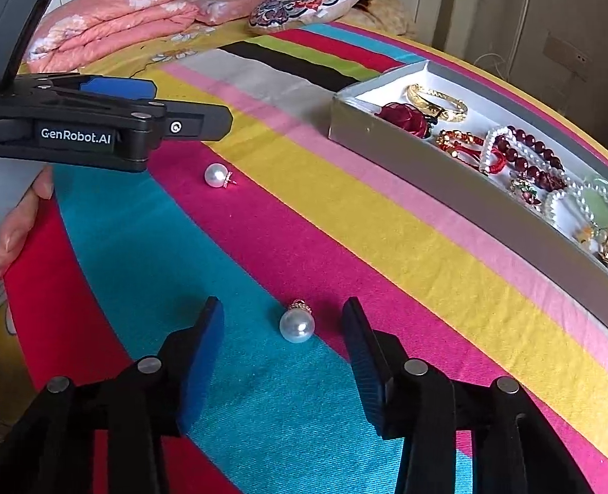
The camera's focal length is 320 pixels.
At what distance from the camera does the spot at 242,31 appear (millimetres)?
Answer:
About 916 millimetres from the camera.
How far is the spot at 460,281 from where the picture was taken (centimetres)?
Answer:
The spot at 460,281 sits about 14.5 centimetres away.
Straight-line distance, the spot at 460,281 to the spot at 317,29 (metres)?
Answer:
Close to 0.460 metres.
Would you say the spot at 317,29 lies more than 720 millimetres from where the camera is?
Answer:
no
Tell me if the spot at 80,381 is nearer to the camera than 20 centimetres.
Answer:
yes
